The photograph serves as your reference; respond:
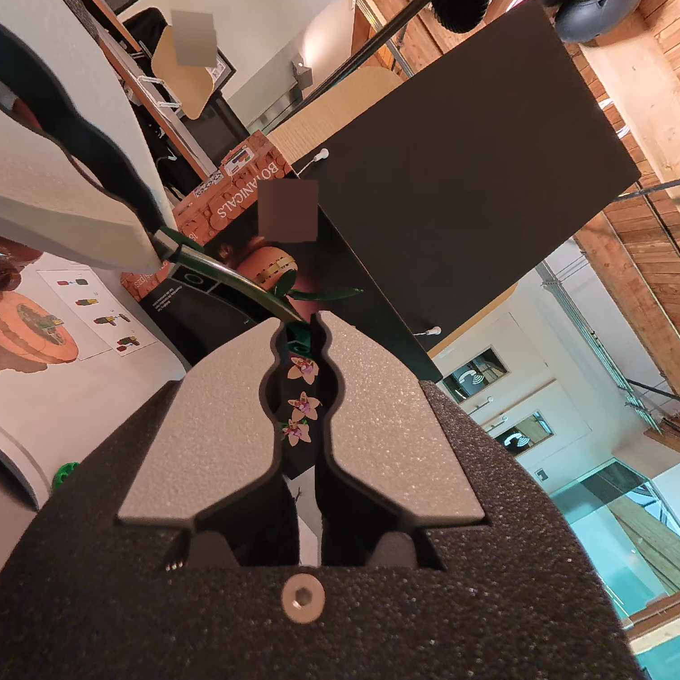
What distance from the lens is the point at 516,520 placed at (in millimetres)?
66

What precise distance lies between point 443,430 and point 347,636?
4.6cm

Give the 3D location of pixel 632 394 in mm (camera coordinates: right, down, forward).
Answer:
(3506, 671, 4783)

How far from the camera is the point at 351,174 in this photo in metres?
0.442

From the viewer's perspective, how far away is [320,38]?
4663 millimetres

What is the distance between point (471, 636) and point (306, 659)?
0.021 meters

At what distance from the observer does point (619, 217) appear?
3972mm

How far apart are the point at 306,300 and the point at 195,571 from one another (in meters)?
0.291

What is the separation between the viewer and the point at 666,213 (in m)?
3.465

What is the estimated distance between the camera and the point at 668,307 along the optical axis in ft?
13.920

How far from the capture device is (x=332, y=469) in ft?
0.232

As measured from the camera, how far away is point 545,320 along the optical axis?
15.956 ft

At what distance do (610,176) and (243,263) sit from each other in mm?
518

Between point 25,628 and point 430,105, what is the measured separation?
554 millimetres

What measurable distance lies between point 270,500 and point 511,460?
0.049 metres

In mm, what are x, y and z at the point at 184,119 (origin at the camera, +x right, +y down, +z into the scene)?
(-1098, -1527, 2450)

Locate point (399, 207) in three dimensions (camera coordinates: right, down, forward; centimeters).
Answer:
(6.8, -16.2, 45.7)

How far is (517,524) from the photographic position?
0.065 metres
